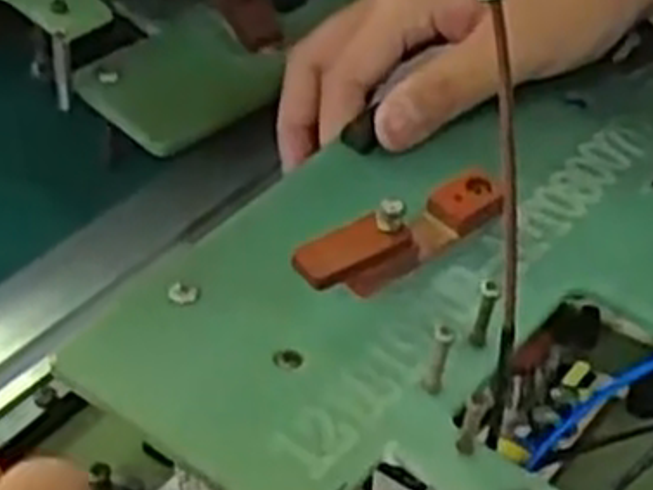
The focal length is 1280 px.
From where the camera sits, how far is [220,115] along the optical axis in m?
0.47

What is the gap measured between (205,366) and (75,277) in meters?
0.12

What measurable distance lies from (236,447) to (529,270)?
0.362 feet

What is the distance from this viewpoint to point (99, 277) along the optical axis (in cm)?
43.5

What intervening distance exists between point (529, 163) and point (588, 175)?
19 millimetres

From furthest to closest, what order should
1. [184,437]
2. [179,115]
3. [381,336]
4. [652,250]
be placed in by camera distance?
1. [179,115]
2. [652,250]
3. [381,336]
4. [184,437]

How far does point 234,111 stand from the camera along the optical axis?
0.47 metres

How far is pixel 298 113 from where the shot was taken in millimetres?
430

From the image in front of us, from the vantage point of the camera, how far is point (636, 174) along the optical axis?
412 millimetres

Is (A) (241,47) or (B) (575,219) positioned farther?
(A) (241,47)

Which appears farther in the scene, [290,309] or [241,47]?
[241,47]

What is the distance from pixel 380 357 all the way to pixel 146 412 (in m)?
0.07

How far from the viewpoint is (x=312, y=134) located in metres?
0.43

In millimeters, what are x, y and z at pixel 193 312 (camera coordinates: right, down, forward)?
(-37, 19, 349)

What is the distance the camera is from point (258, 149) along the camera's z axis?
49.1 cm

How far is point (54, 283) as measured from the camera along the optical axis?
0.44 meters

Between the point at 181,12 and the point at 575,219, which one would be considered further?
the point at 181,12

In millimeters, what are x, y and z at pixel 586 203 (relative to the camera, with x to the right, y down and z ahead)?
(80, -13, 399)

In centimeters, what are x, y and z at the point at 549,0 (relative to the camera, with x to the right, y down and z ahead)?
(6.8, -7.5, 39.5)

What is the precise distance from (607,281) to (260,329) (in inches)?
4.15

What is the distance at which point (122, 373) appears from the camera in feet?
1.07

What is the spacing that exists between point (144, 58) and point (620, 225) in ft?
0.61

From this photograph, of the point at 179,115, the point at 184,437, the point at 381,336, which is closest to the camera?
the point at 184,437
